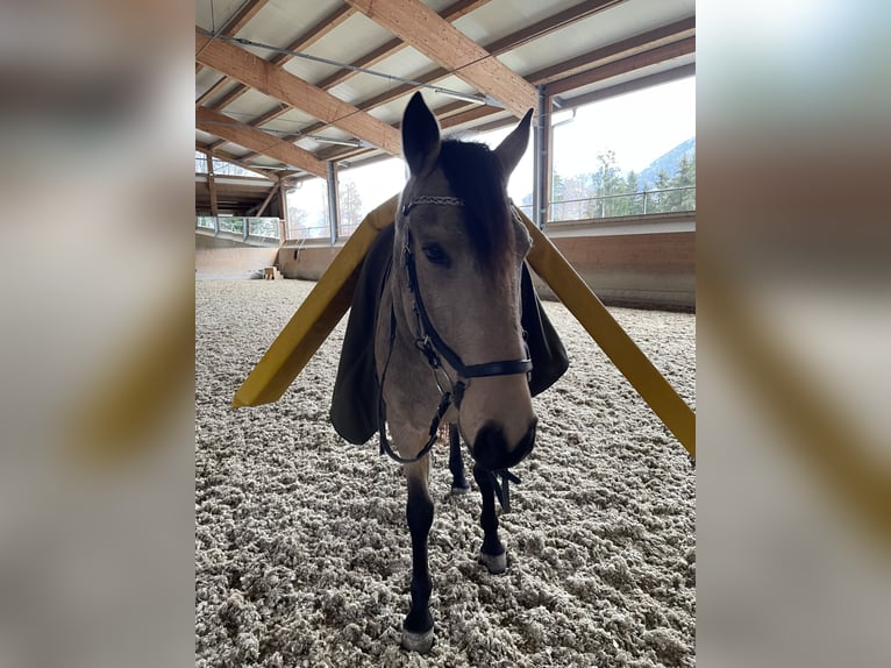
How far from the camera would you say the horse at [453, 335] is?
1.30 m.
